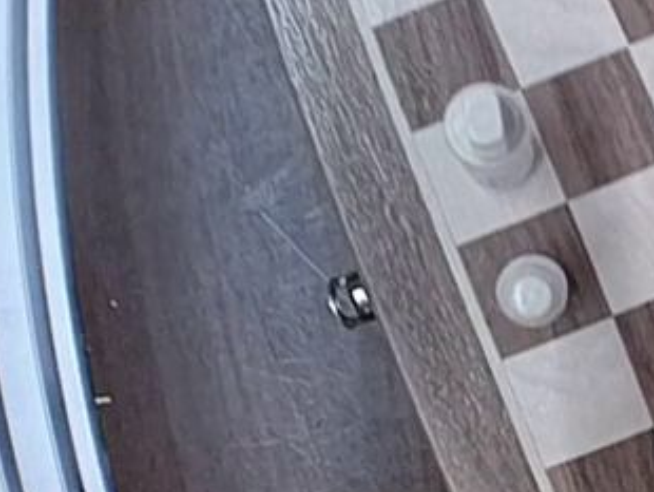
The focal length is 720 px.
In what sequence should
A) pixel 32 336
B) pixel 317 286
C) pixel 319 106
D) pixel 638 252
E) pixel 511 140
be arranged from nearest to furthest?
1. pixel 511 140
2. pixel 638 252
3. pixel 319 106
4. pixel 317 286
5. pixel 32 336

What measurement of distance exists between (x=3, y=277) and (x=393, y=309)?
0.15 m

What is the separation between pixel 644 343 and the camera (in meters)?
0.16

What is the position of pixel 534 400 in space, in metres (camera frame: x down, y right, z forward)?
(0.039, 0.050, 0.170)

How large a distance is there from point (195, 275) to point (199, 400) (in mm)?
39

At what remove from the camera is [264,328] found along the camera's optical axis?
21.5cm

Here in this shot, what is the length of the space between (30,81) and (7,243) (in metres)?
0.06

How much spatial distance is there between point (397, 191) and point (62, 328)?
0.429ft

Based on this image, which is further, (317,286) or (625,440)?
(317,286)

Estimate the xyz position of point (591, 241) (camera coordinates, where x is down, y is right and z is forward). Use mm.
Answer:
(-1, 64, 166)

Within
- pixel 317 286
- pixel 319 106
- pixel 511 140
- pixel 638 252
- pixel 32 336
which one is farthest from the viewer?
pixel 32 336

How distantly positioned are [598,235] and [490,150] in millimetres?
58

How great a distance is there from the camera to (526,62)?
6.69 inches

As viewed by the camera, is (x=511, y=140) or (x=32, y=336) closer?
(x=511, y=140)

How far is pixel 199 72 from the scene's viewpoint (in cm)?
22.2

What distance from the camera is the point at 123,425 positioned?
0.23 meters

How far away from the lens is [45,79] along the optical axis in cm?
24.0

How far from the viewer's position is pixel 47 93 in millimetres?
239

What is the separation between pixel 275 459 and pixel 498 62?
0.13 metres

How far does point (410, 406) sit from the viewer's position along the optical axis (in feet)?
0.67

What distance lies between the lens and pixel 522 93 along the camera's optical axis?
17.0 centimetres

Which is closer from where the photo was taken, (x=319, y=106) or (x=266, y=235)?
(x=319, y=106)

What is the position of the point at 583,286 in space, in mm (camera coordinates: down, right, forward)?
(10, 62, 166)
